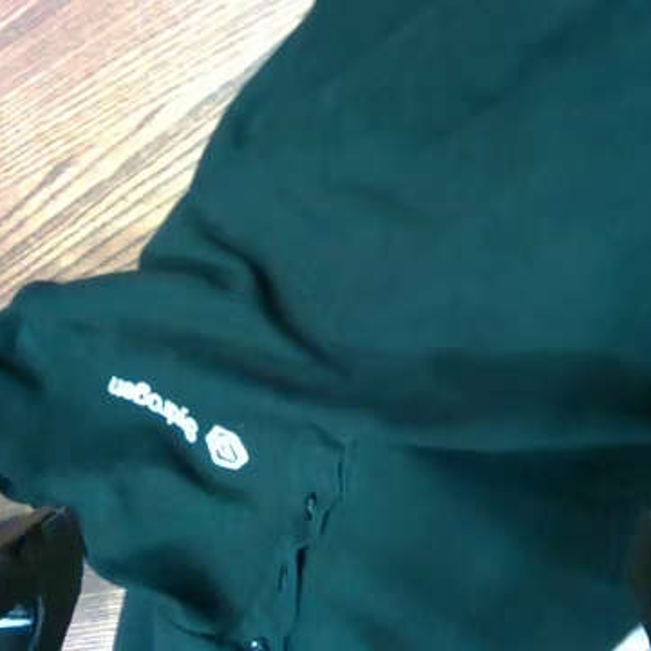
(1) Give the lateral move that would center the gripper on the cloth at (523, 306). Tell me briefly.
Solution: From here, 7.0 centimeters right.
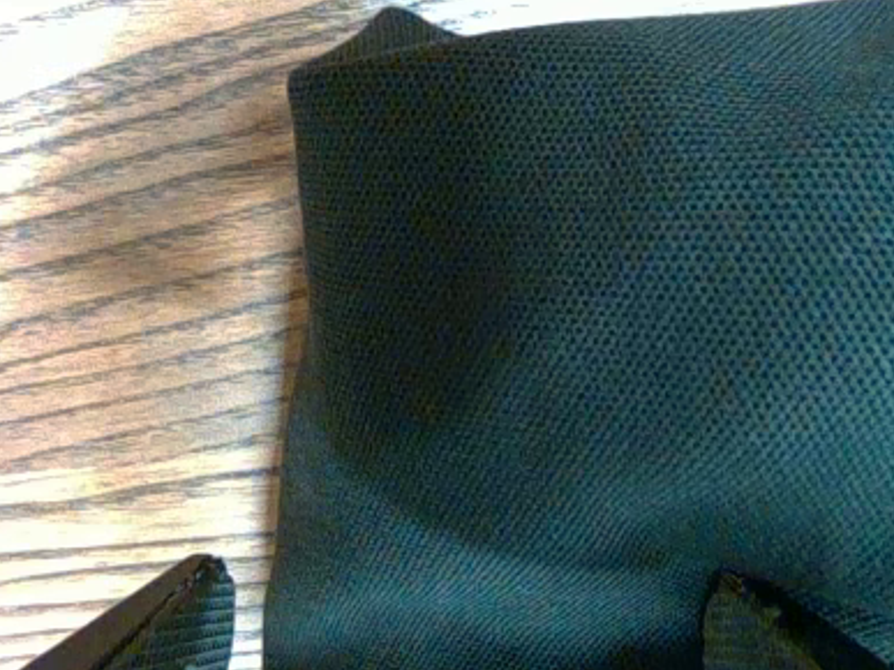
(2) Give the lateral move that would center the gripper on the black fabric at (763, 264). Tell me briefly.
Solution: From here, 2.8 centimeters right.
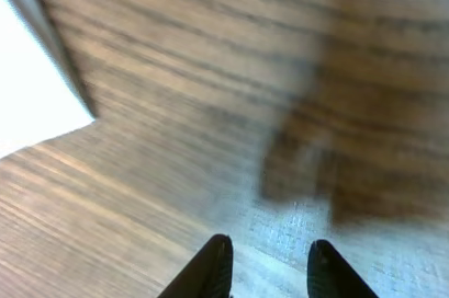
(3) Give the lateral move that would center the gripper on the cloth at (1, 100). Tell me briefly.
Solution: From here, 8.1 centimeters left.
